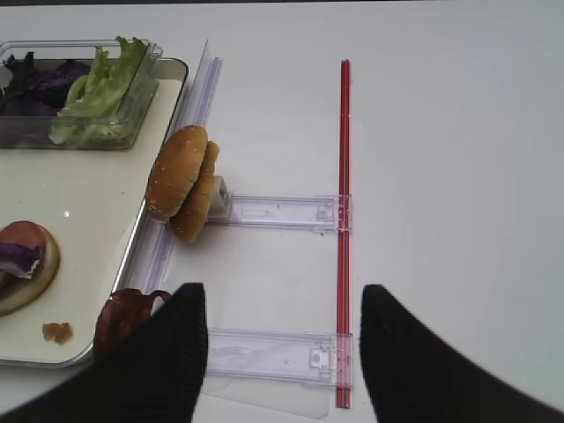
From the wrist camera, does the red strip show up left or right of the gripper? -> Right, judging by the image.
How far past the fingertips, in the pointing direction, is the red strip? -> The red strip is 18.5 centimeters ahead.
